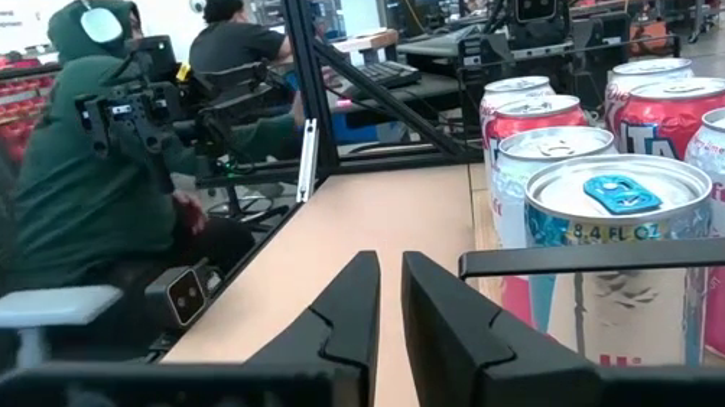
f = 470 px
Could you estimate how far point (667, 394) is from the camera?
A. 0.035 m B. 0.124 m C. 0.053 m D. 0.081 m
A.
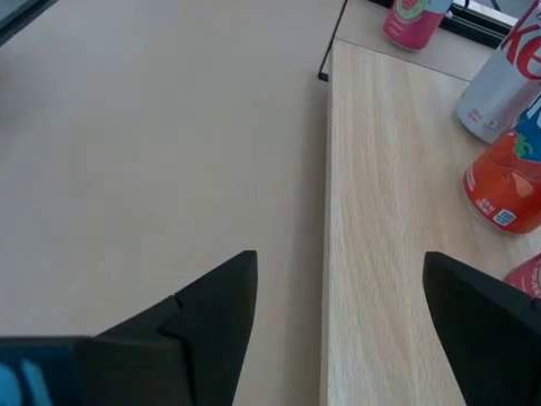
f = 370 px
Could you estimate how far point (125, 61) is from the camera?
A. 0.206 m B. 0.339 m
B.
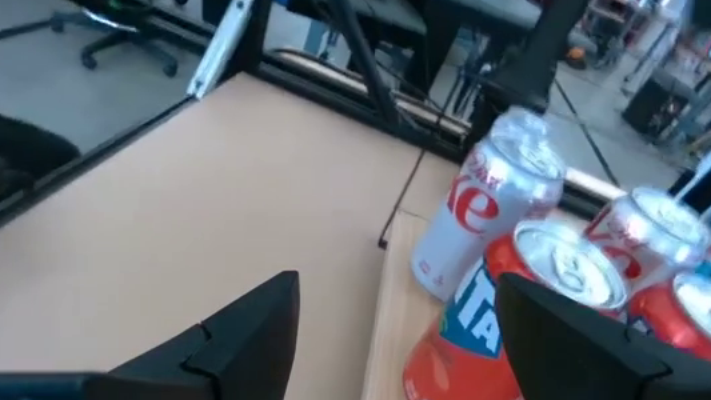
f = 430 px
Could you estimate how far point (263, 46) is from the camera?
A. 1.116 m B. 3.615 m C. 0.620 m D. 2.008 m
C.
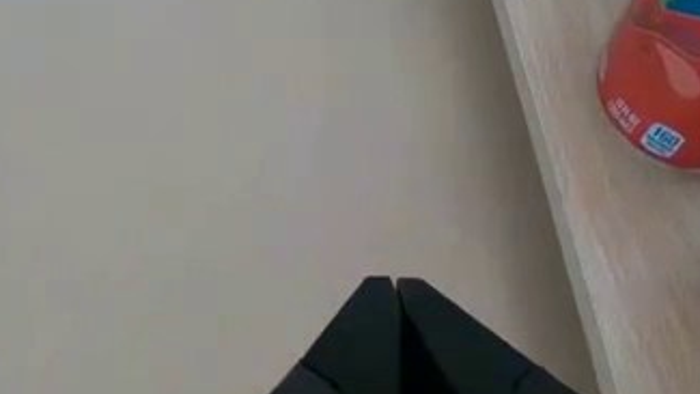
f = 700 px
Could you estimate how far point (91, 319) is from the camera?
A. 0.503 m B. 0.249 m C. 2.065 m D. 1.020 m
B.
